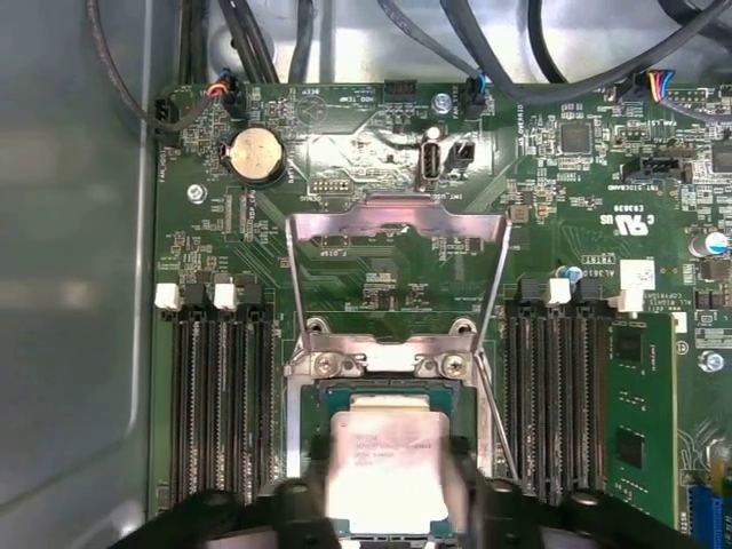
true distance the small square silvery cpu at x=387, y=463 to the green circuit board at x=378, y=149 (centimeters): 11.6
the thin grey metal cpu cover at x=395, y=217 depth value (centimeters): 16.9
the green circuit board at x=378, y=149 depth (centimeters): 17.5
farther item, the surface at x=221, y=332 vs the surface at x=54, y=329: surface at x=221, y=332
